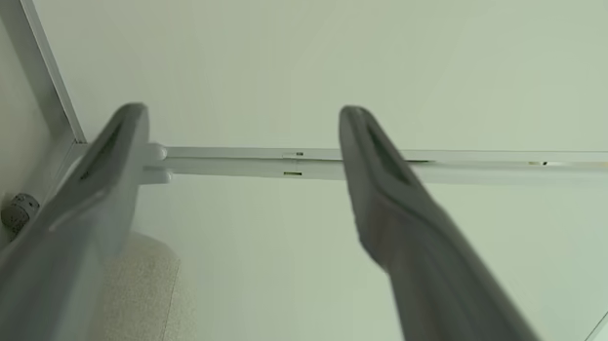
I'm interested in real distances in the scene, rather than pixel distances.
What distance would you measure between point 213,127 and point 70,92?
256 mm

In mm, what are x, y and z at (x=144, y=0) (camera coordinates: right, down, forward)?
(-229, -246, 649)

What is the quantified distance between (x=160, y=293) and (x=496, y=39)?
23.07 inches

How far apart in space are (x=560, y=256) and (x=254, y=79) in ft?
2.414

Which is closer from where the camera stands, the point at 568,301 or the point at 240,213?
the point at 240,213

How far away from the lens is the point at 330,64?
2.433ft

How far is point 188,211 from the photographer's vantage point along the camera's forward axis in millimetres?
998

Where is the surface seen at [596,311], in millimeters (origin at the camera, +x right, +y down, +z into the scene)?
(652, 310, 1226)

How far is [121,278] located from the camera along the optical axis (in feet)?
2.047

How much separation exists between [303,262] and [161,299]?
1.704ft

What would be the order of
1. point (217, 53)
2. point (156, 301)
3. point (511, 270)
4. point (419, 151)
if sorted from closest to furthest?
point (156, 301) < point (217, 53) < point (419, 151) < point (511, 270)

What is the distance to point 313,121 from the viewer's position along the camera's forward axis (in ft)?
2.717

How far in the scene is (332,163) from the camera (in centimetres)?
89.5

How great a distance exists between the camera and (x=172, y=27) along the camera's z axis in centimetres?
68.3

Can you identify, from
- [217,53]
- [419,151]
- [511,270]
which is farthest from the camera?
[511,270]

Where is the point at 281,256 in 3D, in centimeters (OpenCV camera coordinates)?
(-5.1, 18.8, 110.4)

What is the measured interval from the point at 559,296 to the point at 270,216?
0.668m

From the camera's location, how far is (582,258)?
3.533ft

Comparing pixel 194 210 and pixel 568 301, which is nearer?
pixel 194 210

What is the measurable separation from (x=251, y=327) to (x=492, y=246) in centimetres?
64.9

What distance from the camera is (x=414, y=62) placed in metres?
0.742

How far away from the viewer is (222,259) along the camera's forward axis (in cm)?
111.6

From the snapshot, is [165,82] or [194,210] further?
[194,210]
